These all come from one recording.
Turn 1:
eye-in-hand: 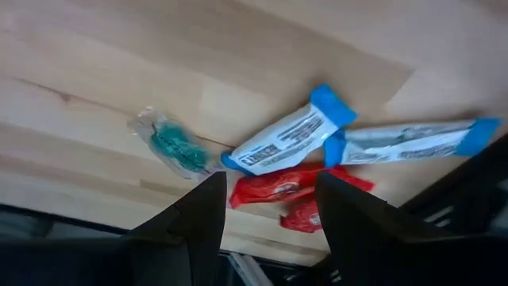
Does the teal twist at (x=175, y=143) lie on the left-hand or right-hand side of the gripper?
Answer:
left
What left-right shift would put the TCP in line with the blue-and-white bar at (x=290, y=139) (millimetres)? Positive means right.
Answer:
12
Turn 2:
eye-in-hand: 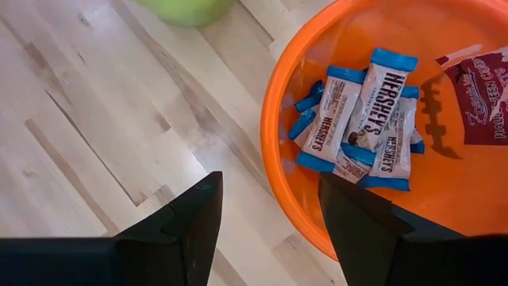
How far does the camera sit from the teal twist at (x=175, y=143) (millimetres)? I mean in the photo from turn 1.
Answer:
181
